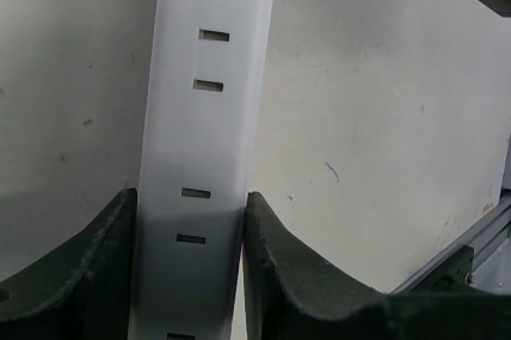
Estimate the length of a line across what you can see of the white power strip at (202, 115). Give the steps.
Physical size ≈ 2.8 cm
Endpoints: (146, 108), (255, 122)
Apparent size = √((255 - 146)² + (122 - 108)²) = 110 px
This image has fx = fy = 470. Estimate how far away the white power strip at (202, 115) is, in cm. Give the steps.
Distance = focal length × physical size / apparent size = 470 × 2.8 / 110 = 12.0 cm
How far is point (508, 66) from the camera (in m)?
0.546
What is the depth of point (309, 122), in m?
0.270
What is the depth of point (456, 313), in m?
0.033
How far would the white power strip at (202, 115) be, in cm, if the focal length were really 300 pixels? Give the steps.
Distance = focal length × physical size / apparent size = 300 × 2.8 / 110 = 7.6 cm
